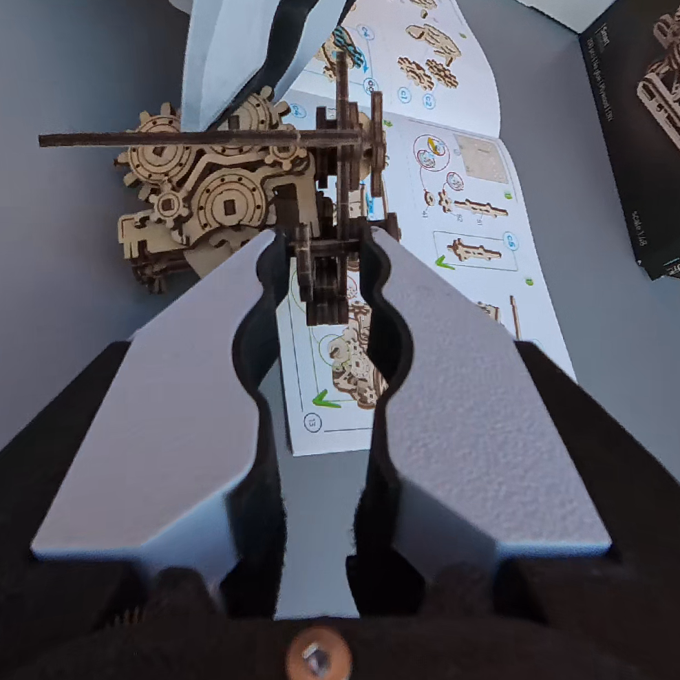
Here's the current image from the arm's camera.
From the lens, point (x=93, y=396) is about 8.5 cm away.
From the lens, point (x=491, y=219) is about 26.2 cm away.
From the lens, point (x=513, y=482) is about 7.4 cm away.
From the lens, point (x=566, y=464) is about 7.6 cm away.
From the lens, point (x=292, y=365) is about 18.9 cm away.
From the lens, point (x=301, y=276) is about 13.8 cm away.
